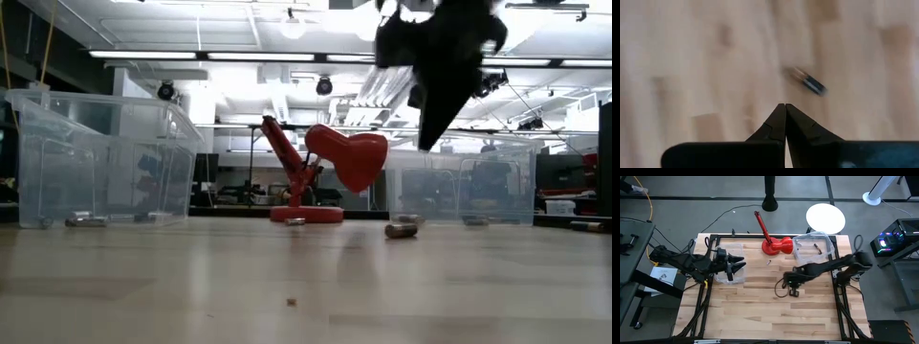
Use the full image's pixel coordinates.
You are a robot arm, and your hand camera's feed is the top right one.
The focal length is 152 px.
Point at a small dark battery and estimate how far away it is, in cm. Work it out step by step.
Location: (809, 84)
Edge pixels: (791, 69), (824, 93)
Size in the image = sqrt((824 - 791)**2 + (93 - 69)**2) = 41 px
Real size ~ 5.3 cm
Distance = focal length * real size / size in the image = 152 * 5.3 / 41 = 19.6 cm
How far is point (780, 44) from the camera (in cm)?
19.8
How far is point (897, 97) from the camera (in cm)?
19.2
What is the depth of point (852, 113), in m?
0.20
